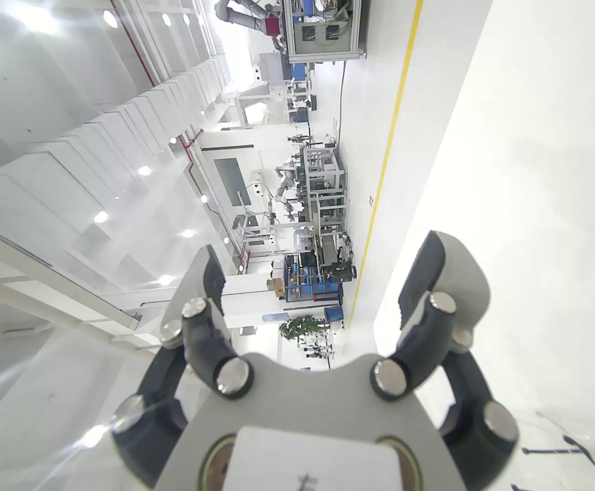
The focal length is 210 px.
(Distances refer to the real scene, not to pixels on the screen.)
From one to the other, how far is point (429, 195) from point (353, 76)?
3.47m

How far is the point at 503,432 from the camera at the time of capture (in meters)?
0.06

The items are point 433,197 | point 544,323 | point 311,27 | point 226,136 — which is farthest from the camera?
point 226,136

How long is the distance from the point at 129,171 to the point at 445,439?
4.70 m

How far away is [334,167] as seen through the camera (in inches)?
165.37

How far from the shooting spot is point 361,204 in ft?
10.91

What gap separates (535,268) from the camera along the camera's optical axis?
0.21m

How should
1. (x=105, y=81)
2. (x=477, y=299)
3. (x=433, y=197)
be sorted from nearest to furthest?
(x=477, y=299)
(x=433, y=197)
(x=105, y=81)

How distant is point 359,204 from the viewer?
136.88 inches

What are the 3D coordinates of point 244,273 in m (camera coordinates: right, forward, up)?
(-2.243, 6.518, -1.386)

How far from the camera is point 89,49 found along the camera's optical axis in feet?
11.28

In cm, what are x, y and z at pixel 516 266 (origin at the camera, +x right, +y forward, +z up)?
(22.0, 22.8, -4.0)

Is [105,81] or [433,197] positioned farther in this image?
[105,81]

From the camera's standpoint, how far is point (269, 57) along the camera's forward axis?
5.71 m

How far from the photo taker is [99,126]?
9.686 feet

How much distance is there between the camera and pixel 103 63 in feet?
12.08

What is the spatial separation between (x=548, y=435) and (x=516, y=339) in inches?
3.48

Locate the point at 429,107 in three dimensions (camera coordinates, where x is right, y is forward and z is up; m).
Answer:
(0.799, 1.447, 0.856)

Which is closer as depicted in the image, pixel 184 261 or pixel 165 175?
pixel 165 175

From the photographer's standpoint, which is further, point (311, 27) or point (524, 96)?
point (311, 27)

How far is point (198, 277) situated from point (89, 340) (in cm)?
533.4

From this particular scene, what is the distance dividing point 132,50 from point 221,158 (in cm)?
258.4

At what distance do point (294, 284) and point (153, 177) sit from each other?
399.2cm
